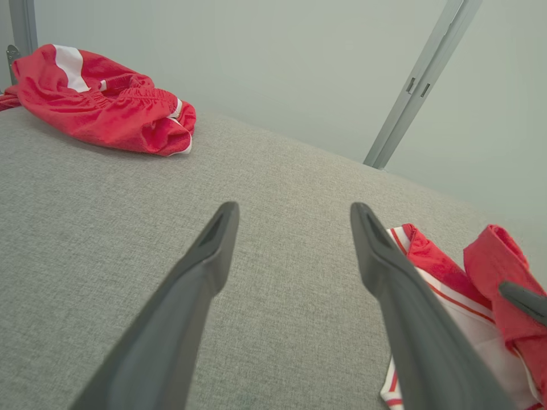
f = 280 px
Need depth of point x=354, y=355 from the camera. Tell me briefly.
Looking through the camera, point x=354, y=355 is about 199 mm away.
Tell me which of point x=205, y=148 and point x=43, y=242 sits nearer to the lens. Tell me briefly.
Depth-wise, of point x=205, y=148 and point x=43, y=242, the nearer is point x=43, y=242.
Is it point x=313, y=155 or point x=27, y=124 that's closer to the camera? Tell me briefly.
Between point x=313, y=155 and point x=27, y=124, the one closer to the camera is point x=27, y=124.
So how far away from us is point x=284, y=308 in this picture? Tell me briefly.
The z-distance from the camera to point x=284, y=308 is 212 mm.
